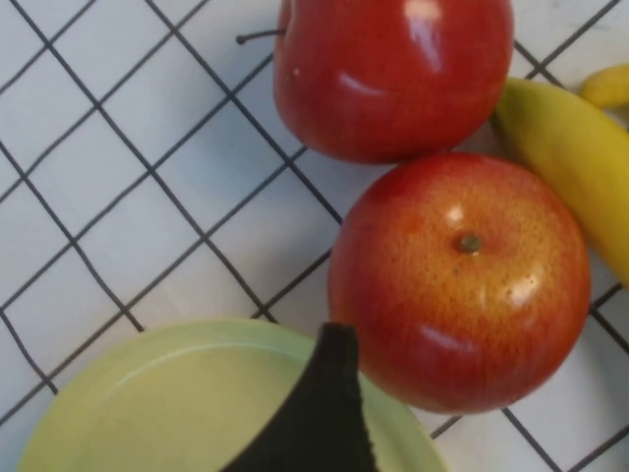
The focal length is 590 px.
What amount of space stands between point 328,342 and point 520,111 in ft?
0.41

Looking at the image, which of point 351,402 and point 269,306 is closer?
point 351,402

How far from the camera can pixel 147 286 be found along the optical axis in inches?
10.03

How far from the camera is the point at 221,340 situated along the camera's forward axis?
237 mm

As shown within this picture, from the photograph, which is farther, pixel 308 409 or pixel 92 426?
pixel 92 426

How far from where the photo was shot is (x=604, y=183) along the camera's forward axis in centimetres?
17.1

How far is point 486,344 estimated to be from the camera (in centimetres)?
14.5

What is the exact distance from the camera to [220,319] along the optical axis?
230mm

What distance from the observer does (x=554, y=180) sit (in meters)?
0.18

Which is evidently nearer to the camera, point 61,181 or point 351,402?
point 351,402

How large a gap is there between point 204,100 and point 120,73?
0.04 metres

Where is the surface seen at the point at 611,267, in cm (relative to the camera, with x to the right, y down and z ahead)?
(8.9, 0.7, 17.8)

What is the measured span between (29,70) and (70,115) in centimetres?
3.1

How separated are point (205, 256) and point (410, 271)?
0.392 ft

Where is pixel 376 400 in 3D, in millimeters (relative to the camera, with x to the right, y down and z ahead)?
(24, 58, 218)

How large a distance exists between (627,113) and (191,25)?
17.3cm

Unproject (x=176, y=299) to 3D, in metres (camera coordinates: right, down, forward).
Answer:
(-0.056, 0.023, 0.250)

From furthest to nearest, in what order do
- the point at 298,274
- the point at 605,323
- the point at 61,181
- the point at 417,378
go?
the point at 61,181, the point at 298,274, the point at 605,323, the point at 417,378

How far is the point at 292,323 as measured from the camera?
236 mm

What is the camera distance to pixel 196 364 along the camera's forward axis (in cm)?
24.1

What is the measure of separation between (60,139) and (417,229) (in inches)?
7.43

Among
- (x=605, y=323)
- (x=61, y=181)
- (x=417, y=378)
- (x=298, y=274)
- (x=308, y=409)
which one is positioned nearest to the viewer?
(x=308, y=409)

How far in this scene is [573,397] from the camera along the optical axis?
0.693 ft
